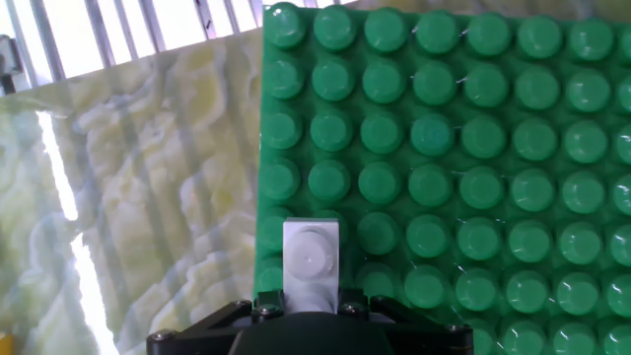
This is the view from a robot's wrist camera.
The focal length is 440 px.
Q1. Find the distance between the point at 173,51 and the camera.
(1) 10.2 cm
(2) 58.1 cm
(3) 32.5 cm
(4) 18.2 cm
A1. 3

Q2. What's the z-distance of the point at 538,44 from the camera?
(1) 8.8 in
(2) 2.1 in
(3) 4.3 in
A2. 1

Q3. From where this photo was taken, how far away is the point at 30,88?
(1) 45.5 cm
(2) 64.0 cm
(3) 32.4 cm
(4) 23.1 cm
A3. 3

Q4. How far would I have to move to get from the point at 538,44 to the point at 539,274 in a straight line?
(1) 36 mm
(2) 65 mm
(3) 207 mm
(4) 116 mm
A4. 4

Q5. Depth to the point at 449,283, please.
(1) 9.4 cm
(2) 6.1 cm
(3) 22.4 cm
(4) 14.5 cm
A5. 3

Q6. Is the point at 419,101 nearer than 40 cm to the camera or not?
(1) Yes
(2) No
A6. 1

